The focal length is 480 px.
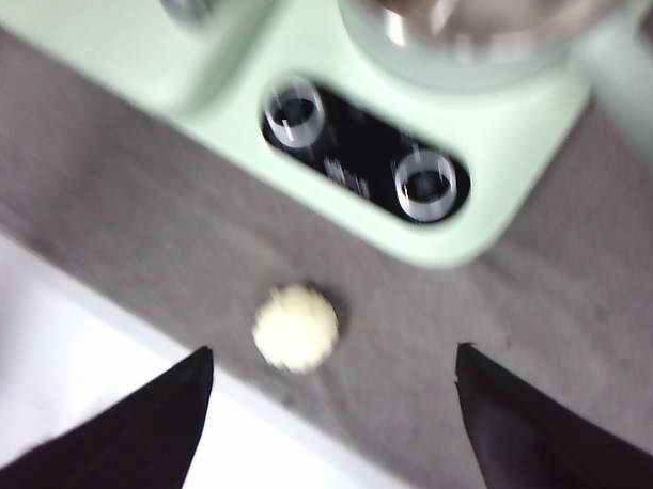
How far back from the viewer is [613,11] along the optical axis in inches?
7.37

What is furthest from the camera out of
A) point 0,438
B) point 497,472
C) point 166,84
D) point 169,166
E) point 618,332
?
point 0,438

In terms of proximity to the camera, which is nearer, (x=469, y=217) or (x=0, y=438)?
(x=469, y=217)

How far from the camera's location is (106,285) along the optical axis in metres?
0.37

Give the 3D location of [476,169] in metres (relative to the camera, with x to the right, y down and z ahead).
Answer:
(0.084, -0.042, 0.270)

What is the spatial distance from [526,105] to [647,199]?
4.51 inches

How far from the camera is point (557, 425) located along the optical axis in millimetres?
82

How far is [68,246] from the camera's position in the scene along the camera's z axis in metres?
0.37

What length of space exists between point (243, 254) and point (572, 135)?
0.24m

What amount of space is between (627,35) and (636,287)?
0.18 m

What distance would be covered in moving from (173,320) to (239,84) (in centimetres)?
18.1

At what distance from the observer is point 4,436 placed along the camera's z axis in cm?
38.9

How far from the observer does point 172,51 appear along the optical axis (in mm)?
262

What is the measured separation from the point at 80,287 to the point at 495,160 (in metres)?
0.31

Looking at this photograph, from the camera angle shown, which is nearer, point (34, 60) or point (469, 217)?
point (469, 217)

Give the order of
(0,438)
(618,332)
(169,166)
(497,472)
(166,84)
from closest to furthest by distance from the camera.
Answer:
(497,472)
(166,84)
(618,332)
(169,166)
(0,438)

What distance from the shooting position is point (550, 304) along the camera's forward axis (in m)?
0.32

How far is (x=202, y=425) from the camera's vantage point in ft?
0.38

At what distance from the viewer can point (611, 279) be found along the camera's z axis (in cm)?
31.3

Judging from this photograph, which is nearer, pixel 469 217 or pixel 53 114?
pixel 469 217

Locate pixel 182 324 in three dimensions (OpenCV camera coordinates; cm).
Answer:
(-10.8, 6.0, 36.2)

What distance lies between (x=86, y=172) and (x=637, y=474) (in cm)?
38.5

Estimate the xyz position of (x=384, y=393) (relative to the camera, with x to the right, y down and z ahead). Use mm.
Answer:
(41, 105, 340)
